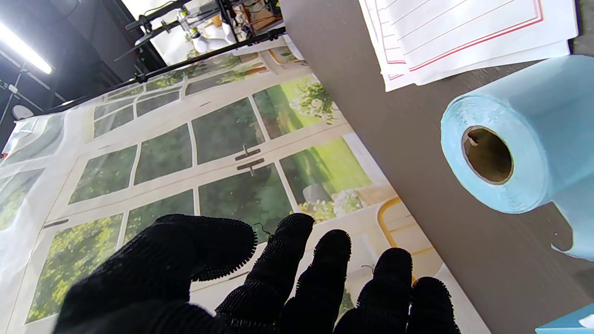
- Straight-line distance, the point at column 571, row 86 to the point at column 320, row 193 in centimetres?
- About 43.4 cm
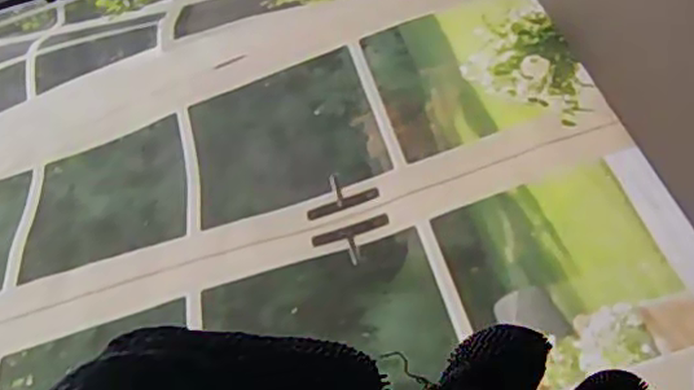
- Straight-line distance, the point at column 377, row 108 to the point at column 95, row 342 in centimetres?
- About 34.8 cm
